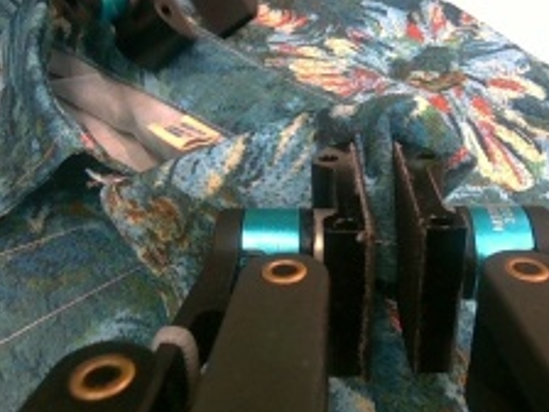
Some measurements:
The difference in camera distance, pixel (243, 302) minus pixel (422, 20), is -0.182 meters.
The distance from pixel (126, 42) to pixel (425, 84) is 0.119 meters.
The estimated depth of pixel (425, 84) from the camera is 0.219 meters.
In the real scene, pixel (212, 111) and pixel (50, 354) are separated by 0.084 meters, point to point.
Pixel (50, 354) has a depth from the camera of 0.141 meters.
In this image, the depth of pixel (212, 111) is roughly 0.174 meters.
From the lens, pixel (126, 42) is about 0.180 meters away.
